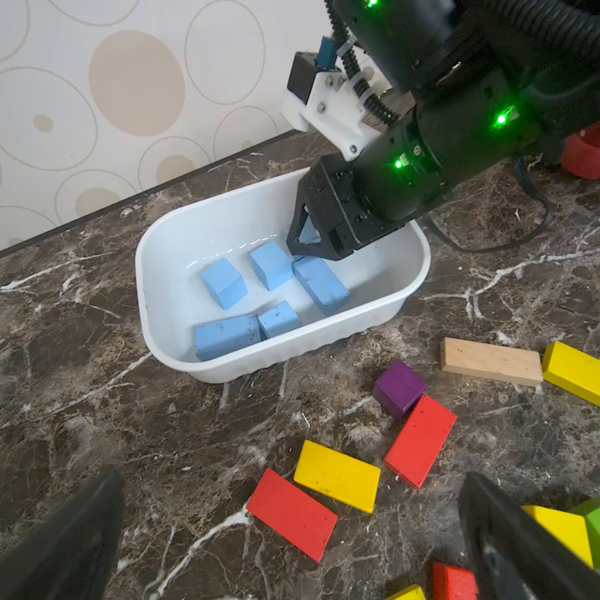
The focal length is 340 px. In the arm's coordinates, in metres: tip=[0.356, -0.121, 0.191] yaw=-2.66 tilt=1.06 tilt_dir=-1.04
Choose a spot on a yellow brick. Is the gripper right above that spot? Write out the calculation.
Yellow brick: pixel (567, 526)
Spot straight below the gripper: (315, 516)
Gap right in the image ≈ 0.158 m
Gap up in the image ≈ -0.007 m
Image right, in the arm's axes = (cos(yaw), sin(yaw)) = (cos(-2.66), sin(-2.66)) = (-0.886, -0.463)
Image up, in the arm's axes = (-sin(yaw), cos(yaw)) = (0.463, -0.886)
Move = gap right × image right + gap up × image up = 0.158 × (-0.886, -0.463) + (-0.007) × (0.463, -0.886) = (-0.143, -0.067) m
New position = tip + move = (0.356, -0.121) + (-0.143, -0.067) = (0.213, -0.188) m
Length of the move = √((-0.143)² + (-0.067)²) = 0.158 m
Lined up (within 0.02 m)? 0.158 ≥ 0.02, so no
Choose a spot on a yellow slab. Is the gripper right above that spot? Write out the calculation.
Yellow slab: pixel (581, 373)
Spot straight below the gripper: (315, 516)
Gap right in the image ≈ 0.217 m
Gap up in the image ≈ 0.089 m
Image right, in the arm's axes = (cos(yaw), sin(yaw)) = (cos(-2.66), sin(-2.66)) = (-0.886, -0.463)
Image up, in the arm's axes = (-sin(yaw), cos(yaw)) = (0.463, -0.886)
Move = gap right × image right + gap up × image up = 0.217 × (-0.886, -0.463) + 0.089 × (0.463, -0.886) = (-0.151, -0.179) m
New position = tip + move = (0.356, -0.121) + (-0.151, -0.179) = (0.205, -0.300) m
Length of the move = √((-0.151)² + (-0.179)²) = 0.234 m
Lined up (within 0.02 m)? 0.234 ≥ 0.02, so no
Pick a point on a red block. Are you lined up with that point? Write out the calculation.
Red block: pixel (281, 505)
Spot straight below the gripper: (315, 516)
Gap right in the image ≈ -0.025 m
Gap up in the image ≈ 0.006 m
Image right, in the arm's axes = (cos(yaw), sin(yaw)) = (cos(-2.66), sin(-2.66)) = (-0.886, -0.463)
Image up, in the arm's axes = (-sin(yaw), cos(yaw)) = (0.463, -0.886)
Move = gap right × image right + gap up × image up = -0.025 × (-0.886, -0.463) + 0.006 × (0.463, -0.886) = (0.025, 0.006) m
New position = tip + move = (0.356, -0.121) + (0.025, 0.006) = (0.381, -0.115) m
Length of the move = √(0.025² + 0.006²) = 0.026 m
Lined up (within 0.02 m)? 0.026 ≥ 0.02, so no
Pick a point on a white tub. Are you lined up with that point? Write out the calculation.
White tub: pixel (224, 226)
Spot straight below the gripper: (315, 516)
Gap right in the image ≈ -0.083 m
Gap up in the image ≈ 0.239 m
Image right, in the arm's axes = (cos(yaw), sin(yaw)) = (cos(-2.66), sin(-2.66)) = (-0.886, -0.463)
Image up, in the arm's axes = (-sin(yaw), cos(yaw)) = (0.463, -0.886)
Move = gap right × image right + gap up × image up = -0.083 × (-0.886, -0.463) + 0.239 × (0.463, -0.886) = (0.184, -0.173) m
New position = tip + move = (0.356, -0.121) + (0.184, -0.173) = (0.540, -0.294) m
Length of the move = √(0.184² + (-0.173)²) = 0.253 m
Lined up (within 0.02 m)? 0.253 ≥ 0.02, so no
